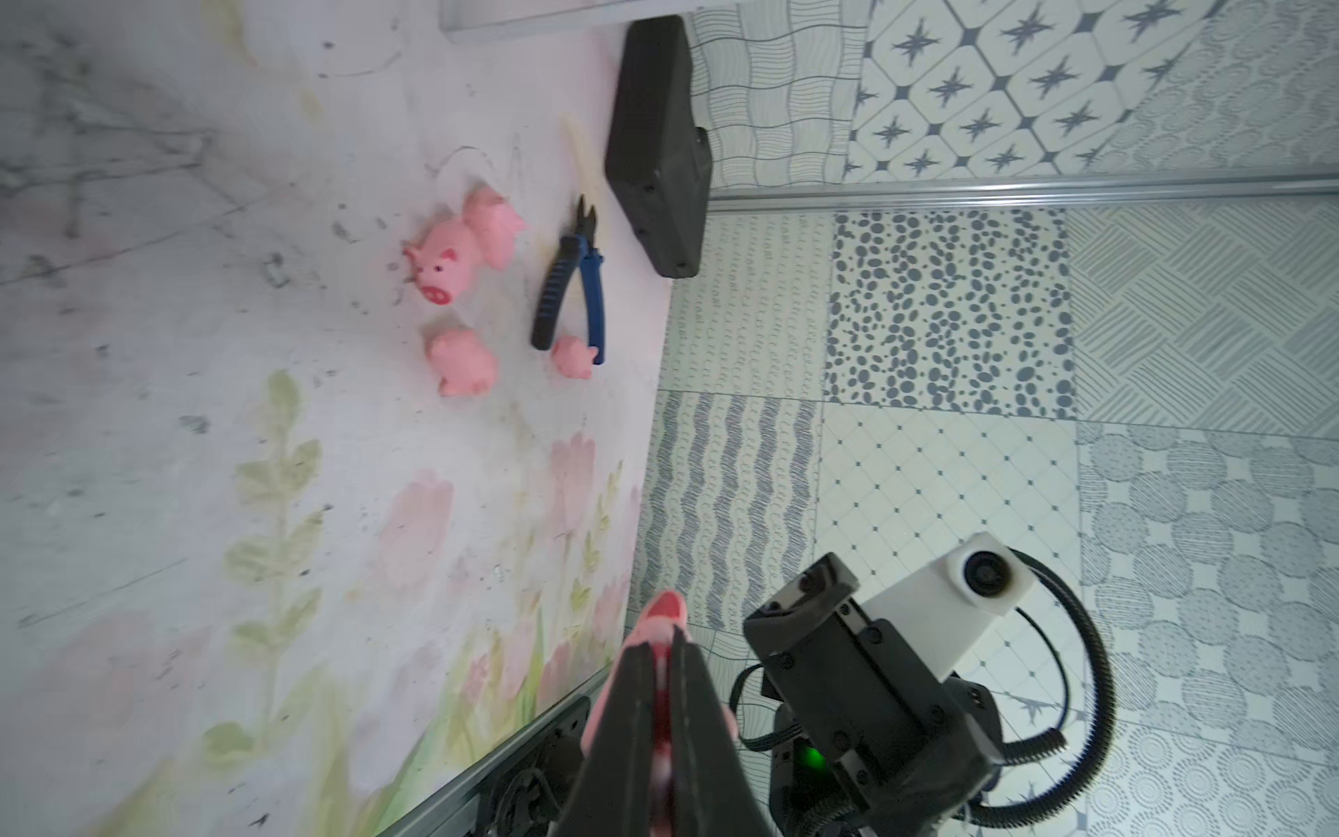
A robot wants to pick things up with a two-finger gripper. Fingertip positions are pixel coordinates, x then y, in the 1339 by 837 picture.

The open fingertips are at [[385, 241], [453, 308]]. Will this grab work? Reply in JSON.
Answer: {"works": true}

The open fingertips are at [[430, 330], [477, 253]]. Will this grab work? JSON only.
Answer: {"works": false, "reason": "slips"}

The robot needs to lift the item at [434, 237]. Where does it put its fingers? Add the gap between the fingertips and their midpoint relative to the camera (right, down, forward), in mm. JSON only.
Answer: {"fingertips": [[415, 197], [451, 313]], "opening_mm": 64, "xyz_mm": [-131, -81, 274]}

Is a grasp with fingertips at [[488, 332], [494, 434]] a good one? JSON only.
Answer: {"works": false, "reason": "misses"}

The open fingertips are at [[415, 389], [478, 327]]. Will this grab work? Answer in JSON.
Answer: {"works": true}

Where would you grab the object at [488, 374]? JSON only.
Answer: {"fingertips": [[429, 413], [469, 310]]}

